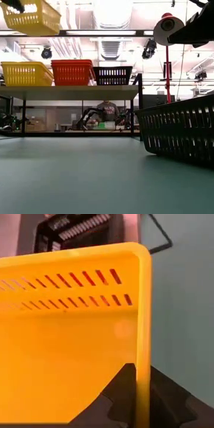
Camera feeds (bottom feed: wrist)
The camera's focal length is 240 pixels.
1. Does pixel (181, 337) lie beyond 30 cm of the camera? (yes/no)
Yes.
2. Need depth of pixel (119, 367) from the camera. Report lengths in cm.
Somewhere near 15.3 cm.
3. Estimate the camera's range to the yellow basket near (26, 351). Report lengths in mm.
Roughly 177 mm.
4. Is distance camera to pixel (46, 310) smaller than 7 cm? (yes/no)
No.
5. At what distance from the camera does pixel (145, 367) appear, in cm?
About 8.8 cm.
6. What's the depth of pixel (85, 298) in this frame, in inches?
Maybe 6.1 in.
